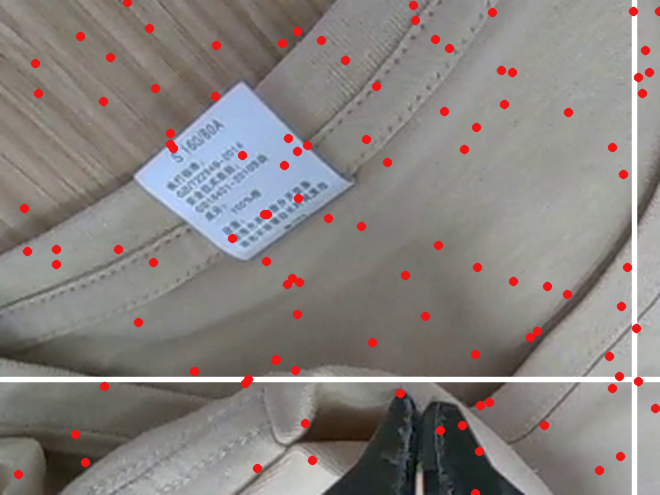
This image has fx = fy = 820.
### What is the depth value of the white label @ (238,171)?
6.5 inches

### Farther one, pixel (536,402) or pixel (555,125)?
Pixel (536,402)

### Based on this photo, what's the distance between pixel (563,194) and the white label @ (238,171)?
2.8 inches

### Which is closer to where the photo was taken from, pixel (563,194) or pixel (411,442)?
Pixel (411,442)

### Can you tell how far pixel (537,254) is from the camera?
7.4 inches

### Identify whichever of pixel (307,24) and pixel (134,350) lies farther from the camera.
Pixel (134,350)

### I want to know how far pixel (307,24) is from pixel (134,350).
3.3 inches

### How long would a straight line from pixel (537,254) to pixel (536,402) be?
1.7 inches

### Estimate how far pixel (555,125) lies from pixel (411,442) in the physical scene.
3.3 inches

